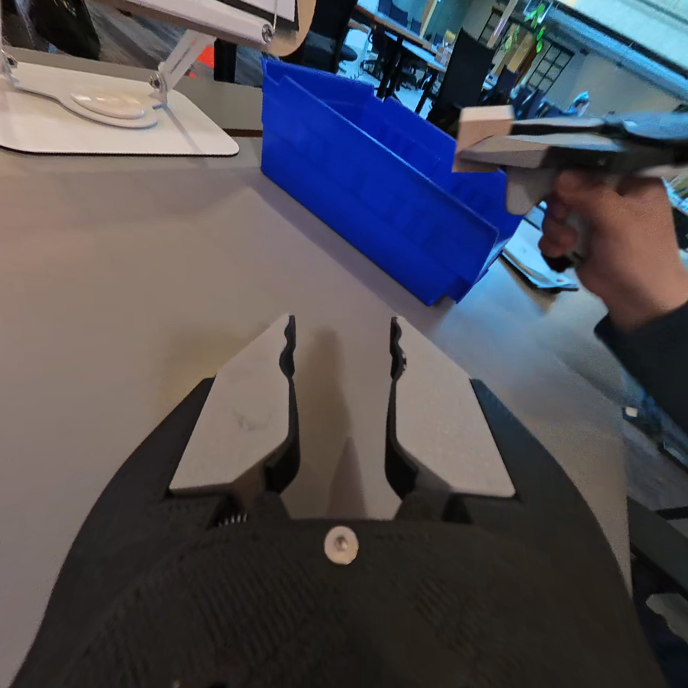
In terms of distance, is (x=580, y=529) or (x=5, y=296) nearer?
(x=580, y=529)

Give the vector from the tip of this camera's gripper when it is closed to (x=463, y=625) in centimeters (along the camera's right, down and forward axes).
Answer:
(1.7, 5.5, -11.2)

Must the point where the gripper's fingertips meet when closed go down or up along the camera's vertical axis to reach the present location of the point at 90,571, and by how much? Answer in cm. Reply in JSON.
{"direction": "down", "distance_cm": 5.3}

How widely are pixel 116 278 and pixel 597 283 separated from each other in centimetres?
39.2

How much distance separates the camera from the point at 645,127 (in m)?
0.21

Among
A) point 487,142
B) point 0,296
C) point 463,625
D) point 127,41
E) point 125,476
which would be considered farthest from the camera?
point 127,41

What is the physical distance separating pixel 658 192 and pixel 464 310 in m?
0.17

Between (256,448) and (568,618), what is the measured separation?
0.06 meters

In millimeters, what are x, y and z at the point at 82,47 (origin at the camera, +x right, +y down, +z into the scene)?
(-1296, -1468, 1431)

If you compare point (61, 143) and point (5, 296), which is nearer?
point (5, 296)

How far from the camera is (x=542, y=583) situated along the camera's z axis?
1.81 inches

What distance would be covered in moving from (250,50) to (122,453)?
16.002ft

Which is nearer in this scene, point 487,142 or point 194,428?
point 194,428

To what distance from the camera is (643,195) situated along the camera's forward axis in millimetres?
222

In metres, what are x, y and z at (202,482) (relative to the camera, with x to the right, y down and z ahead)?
(-0.031, 0.030, 0.063)

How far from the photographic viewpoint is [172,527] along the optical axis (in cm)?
5.6

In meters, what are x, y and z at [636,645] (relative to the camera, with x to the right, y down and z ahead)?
(0.043, 0.044, 0.043)

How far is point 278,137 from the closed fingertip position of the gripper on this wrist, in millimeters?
268

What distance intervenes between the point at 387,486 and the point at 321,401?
68 mm

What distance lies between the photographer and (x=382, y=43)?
3.67 meters

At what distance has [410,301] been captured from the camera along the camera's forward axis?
1.004 ft

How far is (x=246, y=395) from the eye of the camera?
8.6cm

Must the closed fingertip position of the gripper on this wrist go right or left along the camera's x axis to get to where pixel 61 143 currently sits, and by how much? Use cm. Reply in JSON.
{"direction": "left", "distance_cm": 24.4}

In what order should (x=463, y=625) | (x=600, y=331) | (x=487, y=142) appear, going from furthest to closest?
(x=600, y=331) → (x=487, y=142) → (x=463, y=625)

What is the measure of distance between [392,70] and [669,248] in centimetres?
465.1

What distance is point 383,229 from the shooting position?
29.2 centimetres

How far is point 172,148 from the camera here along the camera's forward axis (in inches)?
12.12
